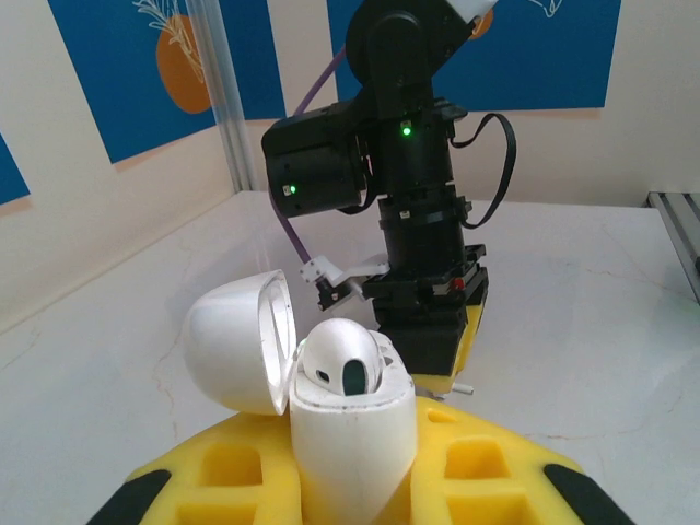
Relative to the lid, is the camera's pointing error a leftward one? Return JSON. Answer: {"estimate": "no"}
If you covered the half of the photo that doesn't show the lid, which half would stay visible, left or right? Return JSON. Answer: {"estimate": "left"}
